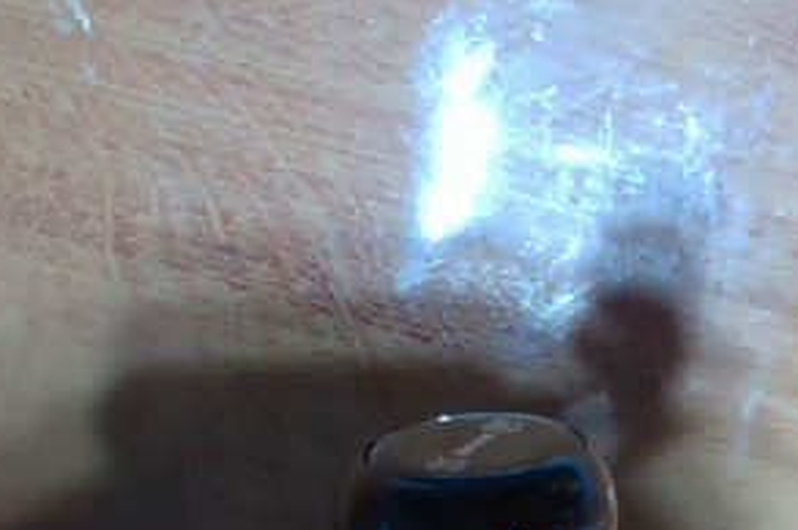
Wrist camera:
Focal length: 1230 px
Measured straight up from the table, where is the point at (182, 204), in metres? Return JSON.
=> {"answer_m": 0.000}
